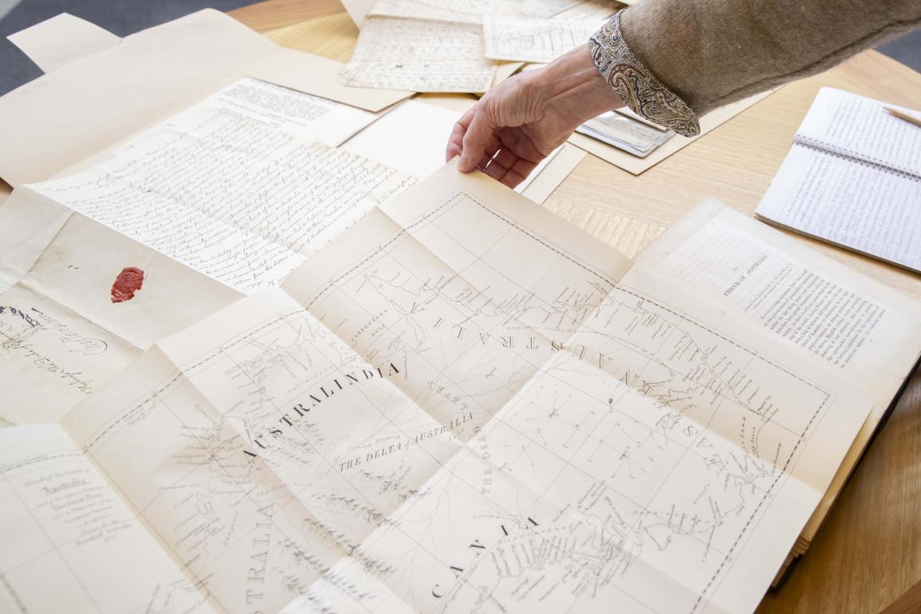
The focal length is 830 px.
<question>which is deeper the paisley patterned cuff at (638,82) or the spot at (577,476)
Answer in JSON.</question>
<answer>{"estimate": "paisley patterned cuff at (638,82)"}</answer>
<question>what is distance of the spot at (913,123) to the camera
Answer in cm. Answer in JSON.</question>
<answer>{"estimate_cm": 74.2}</answer>
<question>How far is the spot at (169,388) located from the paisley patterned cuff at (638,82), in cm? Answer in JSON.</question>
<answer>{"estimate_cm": 38.1}</answer>
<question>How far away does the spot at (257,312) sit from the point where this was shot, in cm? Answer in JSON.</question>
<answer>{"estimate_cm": 56.6}</answer>
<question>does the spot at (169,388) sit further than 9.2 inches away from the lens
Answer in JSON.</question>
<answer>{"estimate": true}</answer>
